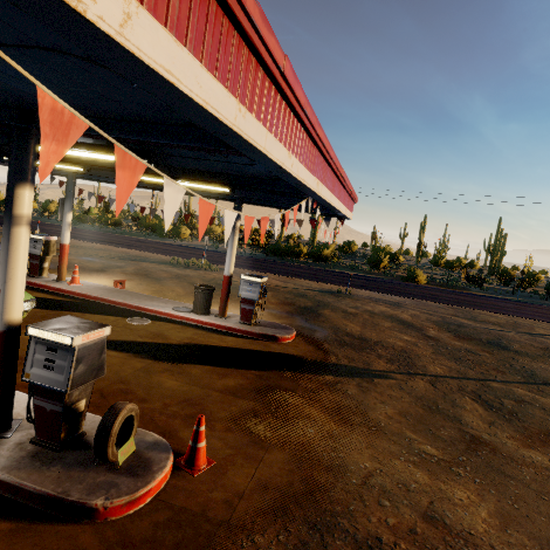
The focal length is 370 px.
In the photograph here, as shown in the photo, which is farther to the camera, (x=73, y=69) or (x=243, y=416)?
(x=243, y=416)

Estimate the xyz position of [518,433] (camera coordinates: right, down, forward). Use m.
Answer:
(4.91, 3.17, 7.39)

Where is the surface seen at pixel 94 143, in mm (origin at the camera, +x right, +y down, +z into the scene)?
(-3128, -2301, 6610)

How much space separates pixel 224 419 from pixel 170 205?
16.3ft

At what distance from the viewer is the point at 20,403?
5.85 metres

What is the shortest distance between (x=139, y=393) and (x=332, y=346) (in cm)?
616

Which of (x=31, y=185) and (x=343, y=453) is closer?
(x=31, y=185)

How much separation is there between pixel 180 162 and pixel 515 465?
8.02 m

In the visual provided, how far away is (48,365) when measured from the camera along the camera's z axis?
474cm

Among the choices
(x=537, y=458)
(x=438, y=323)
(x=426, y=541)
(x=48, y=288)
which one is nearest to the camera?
(x=426, y=541)

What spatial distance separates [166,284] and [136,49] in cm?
1558

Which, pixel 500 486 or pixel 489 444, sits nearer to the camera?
pixel 500 486

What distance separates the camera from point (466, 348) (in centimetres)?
1294

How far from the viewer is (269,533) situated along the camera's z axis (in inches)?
172

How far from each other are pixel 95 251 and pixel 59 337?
66.0ft

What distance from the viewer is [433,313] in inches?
693

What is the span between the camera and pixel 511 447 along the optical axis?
22.3 ft

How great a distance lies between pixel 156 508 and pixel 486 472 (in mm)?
5032

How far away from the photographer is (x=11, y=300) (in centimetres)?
483

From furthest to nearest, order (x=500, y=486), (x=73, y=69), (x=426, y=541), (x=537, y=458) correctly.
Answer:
1. (x=537, y=458)
2. (x=500, y=486)
3. (x=426, y=541)
4. (x=73, y=69)

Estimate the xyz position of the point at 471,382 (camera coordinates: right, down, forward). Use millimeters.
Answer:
(5249, 2846, 9839)

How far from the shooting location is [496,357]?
40.2 ft

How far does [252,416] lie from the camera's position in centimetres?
683
